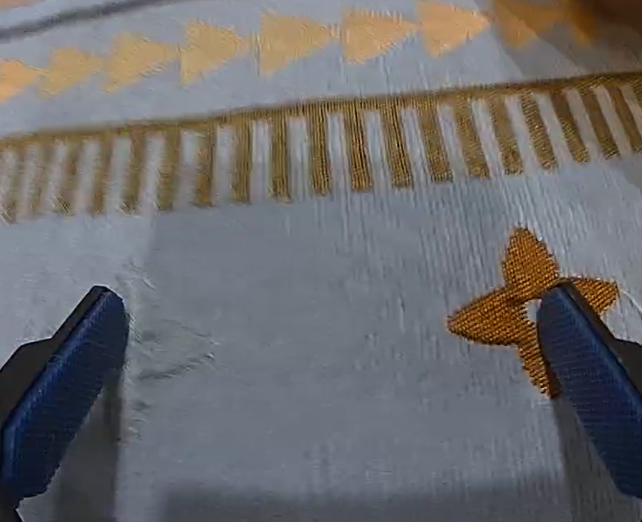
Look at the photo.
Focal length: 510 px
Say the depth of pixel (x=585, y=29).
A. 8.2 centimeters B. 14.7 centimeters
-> B. 14.7 centimeters
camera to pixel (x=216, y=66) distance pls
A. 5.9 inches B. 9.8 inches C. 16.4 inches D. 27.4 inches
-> A. 5.9 inches
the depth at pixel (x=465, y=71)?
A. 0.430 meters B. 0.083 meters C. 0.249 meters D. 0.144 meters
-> D. 0.144 meters
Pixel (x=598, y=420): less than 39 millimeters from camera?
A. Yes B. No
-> B. No
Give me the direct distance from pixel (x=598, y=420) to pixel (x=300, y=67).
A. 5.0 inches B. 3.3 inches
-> A. 5.0 inches
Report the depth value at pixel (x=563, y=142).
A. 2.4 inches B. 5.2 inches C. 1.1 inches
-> B. 5.2 inches
